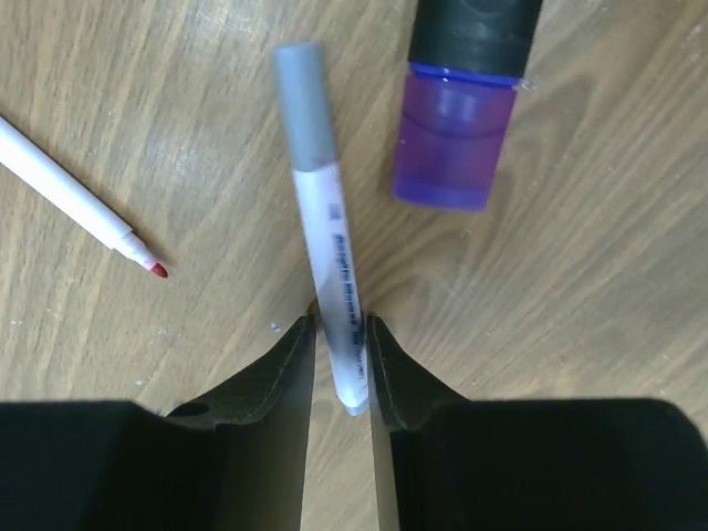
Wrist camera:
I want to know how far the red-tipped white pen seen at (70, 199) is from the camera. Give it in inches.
about 5.0 in
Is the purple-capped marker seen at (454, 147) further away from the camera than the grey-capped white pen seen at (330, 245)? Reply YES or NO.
NO
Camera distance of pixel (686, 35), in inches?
about 4.1 in
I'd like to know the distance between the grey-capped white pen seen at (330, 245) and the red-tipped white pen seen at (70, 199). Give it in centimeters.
about 7.8 cm
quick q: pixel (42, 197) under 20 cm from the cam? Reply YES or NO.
YES
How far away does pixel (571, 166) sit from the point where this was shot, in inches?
about 4.8 in
